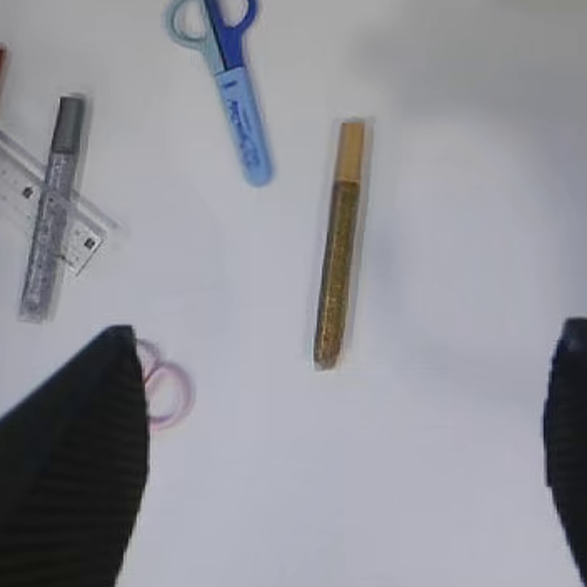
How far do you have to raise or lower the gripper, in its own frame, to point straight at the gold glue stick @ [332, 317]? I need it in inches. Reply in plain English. The up/down move of the end effector in its own frame that lines it up with the gold glue stick @ [332, 317] is 6.8 inches down.
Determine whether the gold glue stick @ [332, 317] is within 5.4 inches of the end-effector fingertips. No.
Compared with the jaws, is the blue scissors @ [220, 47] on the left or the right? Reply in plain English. In this image, the blue scissors @ [220, 47] sit on the gripper's left.
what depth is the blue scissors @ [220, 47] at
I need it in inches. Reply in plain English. The z-distance from the camera to the blue scissors @ [220, 47] is 18.5 inches.
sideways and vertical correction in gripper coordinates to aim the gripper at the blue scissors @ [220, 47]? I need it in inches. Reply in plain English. The in-plane displacement from the gripper axis to the blue scissors @ [220, 47] amounts to 2.5 inches left and 2.2 inches down.
